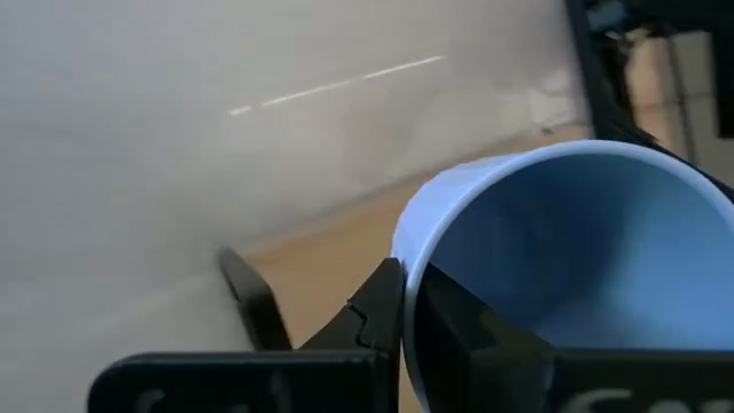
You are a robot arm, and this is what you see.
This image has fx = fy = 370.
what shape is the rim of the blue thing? It's round.
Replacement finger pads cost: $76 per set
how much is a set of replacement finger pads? A set costs $76.
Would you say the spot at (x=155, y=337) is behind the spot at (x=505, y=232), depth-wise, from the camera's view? yes
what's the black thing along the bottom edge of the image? It looks like part of the gripper holding the camera.
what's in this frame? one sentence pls A wrist or gripper camera view with black gripper parts along the bottom, a light blue cup-like object on the right, and a blurry pale grey and tan background.
